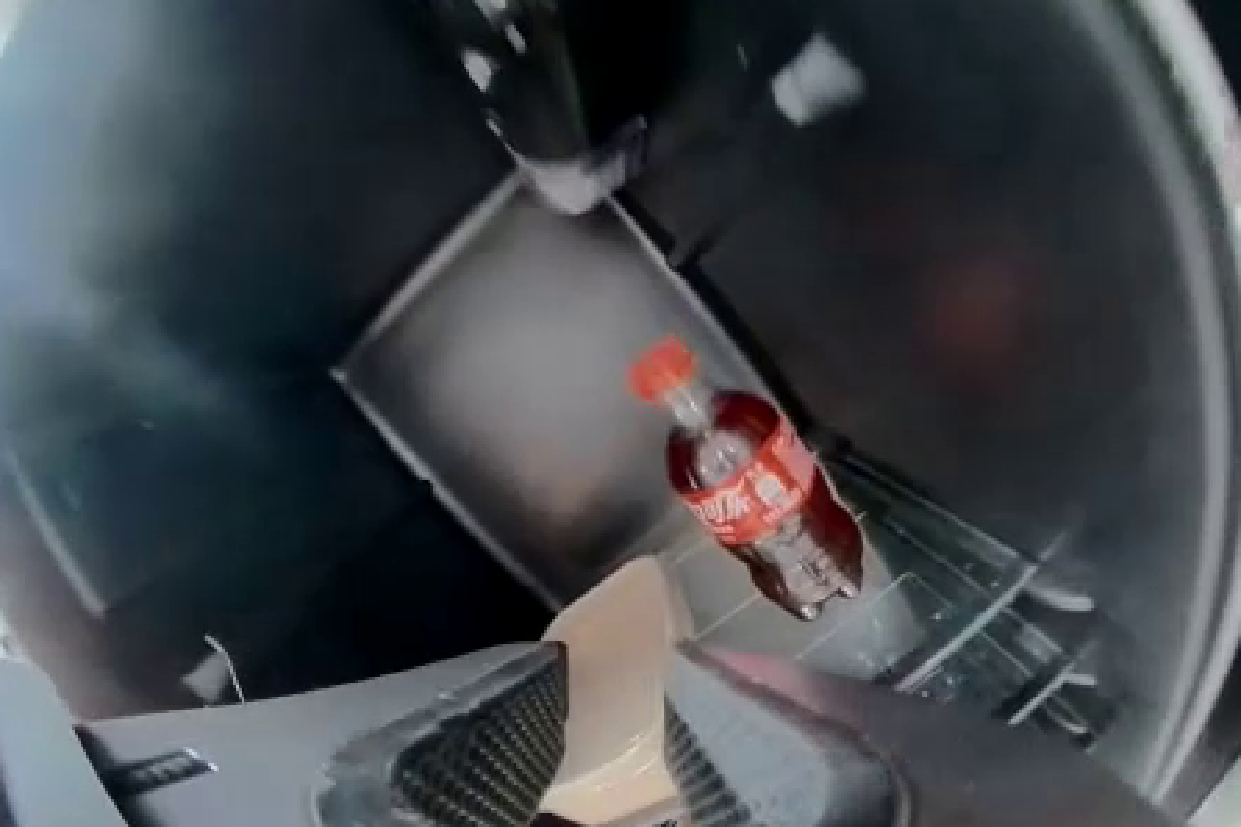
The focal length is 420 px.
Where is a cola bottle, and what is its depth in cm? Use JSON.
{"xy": [756, 484], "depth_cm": 17.8}
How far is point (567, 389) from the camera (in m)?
0.38
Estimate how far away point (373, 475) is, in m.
0.35
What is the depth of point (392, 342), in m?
0.38
